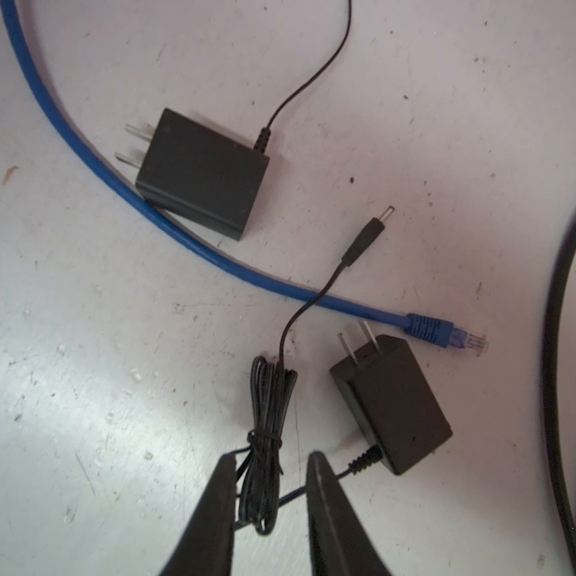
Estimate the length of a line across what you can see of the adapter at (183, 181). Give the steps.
Real size ≈ 3.7 cm
Endpoints: (171, 211), (206, 127)
Apparent size = √((206 − 171)² + (211 − 127)²) = 91 px
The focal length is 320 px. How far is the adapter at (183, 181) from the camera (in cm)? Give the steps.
Depth = focal length × real size ÷ apparent size = 320 × 3.7 ÷ 91 = 13.0 cm
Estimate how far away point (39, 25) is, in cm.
15.1
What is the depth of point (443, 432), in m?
0.152
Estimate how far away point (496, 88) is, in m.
0.187
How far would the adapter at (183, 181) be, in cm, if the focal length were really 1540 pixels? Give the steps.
Depth = focal length × real size ÷ apparent size = 1540 × 3.7 ÷ 91 = 62.6 cm
